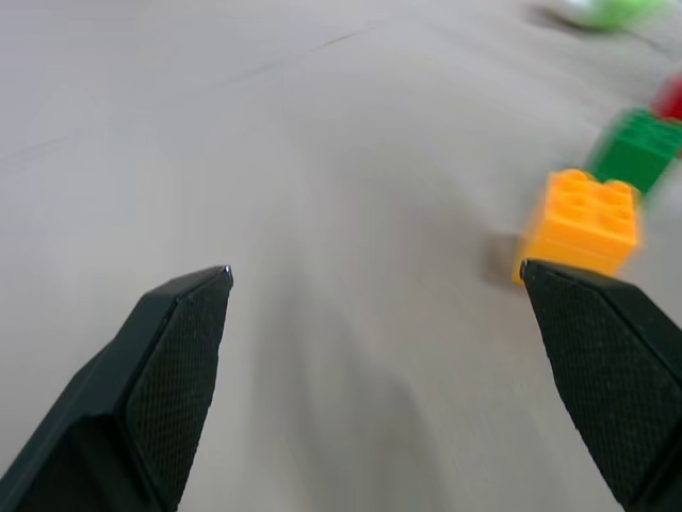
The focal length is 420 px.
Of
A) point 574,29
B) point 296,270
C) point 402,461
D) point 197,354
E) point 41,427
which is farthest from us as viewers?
point 574,29

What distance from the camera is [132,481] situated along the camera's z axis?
0.06 m

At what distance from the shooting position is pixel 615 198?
0.16 meters

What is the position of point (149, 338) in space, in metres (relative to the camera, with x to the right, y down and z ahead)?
(-0.029, 0.013, 0.064)

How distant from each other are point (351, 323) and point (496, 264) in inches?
2.86

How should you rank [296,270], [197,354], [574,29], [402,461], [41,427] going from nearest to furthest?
[41,427] → [197,354] → [402,461] → [296,270] → [574,29]

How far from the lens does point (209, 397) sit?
82mm

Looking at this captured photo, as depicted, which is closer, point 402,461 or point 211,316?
point 211,316

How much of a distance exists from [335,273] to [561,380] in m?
0.11

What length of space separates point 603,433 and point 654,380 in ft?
0.05

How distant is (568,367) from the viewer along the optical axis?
0.08 metres

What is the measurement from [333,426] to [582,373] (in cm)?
8.5

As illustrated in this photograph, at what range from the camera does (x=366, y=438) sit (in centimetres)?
13.6

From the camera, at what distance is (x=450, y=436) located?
0.14 metres

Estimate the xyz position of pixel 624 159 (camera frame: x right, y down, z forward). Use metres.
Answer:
(0.136, -0.047, 0.198)

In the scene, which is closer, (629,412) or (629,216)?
(629,412)

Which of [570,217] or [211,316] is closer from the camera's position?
[211,316]

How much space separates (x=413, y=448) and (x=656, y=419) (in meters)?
0.09

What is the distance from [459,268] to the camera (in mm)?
184

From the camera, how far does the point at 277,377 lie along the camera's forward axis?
0.482 feet

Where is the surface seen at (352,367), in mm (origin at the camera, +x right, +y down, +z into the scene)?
(4, 40, 152)

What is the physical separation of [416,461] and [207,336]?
0.277 feet

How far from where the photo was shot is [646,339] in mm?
63
